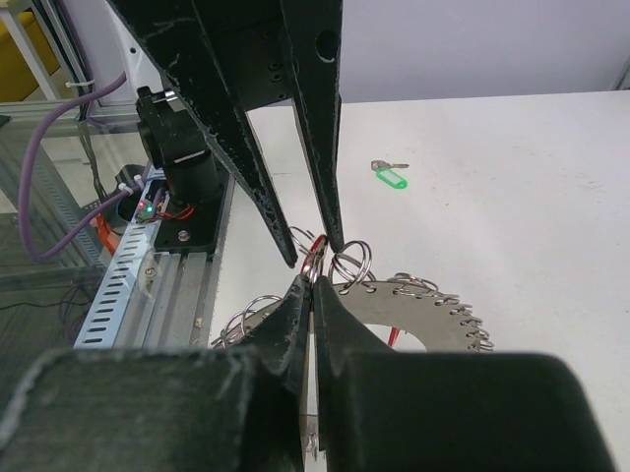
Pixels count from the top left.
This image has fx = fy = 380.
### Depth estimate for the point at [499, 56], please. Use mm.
Around 698 millimetres.

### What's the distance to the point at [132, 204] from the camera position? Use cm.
Around 51.3 centimetres.

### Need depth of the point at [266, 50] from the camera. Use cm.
Around 13.8 centimetres.

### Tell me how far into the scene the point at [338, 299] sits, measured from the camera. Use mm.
Around 116 millimetres.

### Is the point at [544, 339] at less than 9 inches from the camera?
No.

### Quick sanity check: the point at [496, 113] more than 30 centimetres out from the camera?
Yes.

